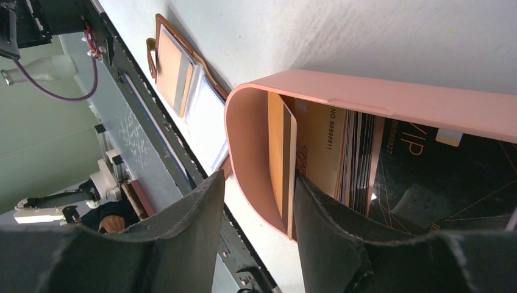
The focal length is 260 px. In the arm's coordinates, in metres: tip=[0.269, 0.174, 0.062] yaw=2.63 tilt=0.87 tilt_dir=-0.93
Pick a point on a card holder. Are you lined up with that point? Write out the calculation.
Card holder: at (171, 67)
Where the gripper would land if lowered straight down: (282, 162)
Error right in the picture ~ -0.182 m
Error up in the picture ~ 0.015 m
Picture right, in the arm's axes = (cos(yaw), sin(yaw)) = (cos(2.63), sin(2.63)) = (-0.872, 0.490)
Picture up, in the arm's axes = (-sin(yaw), cos(yaw)) = (-0.490, -0.872)
Move = error right * picture right + error up * picture up = -0.182 * (-0.872, 0.490) + 0.015 * (-0.490, -0.872) = (0.151, -0.102) m
Target = tip + move = (0.269, 0.174) + (0.151, -0.102) = (0.420, 0.072) m
Distance to move = sqrt(0.151**2 + (-0.102)**2) = 0.182 m
Lined up (within 0.02 m)? 0.182 >= 0.02, so no
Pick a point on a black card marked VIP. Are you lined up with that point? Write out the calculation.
Black card marked VIP: at (451, 177)
Where the gripper would land if lowered straight down: (282, 162)
Error right in the picture ~ 0.078 m
Error up in the picture ~ 0.024 m (measured in the arm's xy plane; from this camera angle, the point appears below the landing spot)
Picture right, in the arm's axes = (cos(yaw), sin(yaw)) = (cos(2.63), sin(2.63)) = (-0.872, 0.490)
Picture up, in the arm's axes = (-sin(yaw), cos(yaw)) = (-0.490, -0.872)
Move = error right * picture right + error up * picture up = 0.078 * (-0.872, 0.490) + 0.024 * (-0.490, -0.872) = (-0.080, 0.017) m
Target = tip + move = (0.269, 0.174) + (-0.080, 0.017) = (0.189, 0.191) m
Distance to move = sqrt((-0.080)**2 + 0.017**2) = 0.082 m
Lined up (within 0.02 m)? 0.082 >= 0.02, so no
